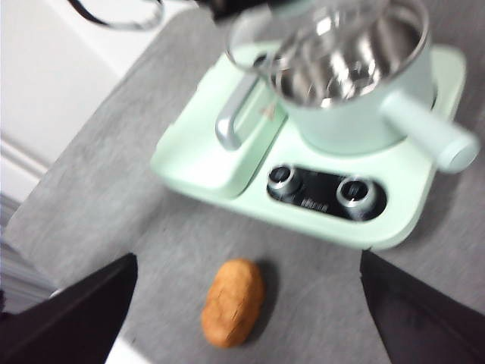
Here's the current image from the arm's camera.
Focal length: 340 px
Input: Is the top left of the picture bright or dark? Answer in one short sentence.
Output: The top left of the picture is very bright and looks washed out.
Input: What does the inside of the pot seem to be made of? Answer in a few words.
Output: Shiny metal, like stainless steel
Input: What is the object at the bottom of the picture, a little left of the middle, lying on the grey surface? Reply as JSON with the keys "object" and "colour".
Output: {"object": "rounded, oblong item that looks like a piece of food", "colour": "orange-brown"}
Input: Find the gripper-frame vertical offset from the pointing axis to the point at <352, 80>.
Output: up 1.6 inches
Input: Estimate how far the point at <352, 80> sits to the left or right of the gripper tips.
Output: right 4.2 inches
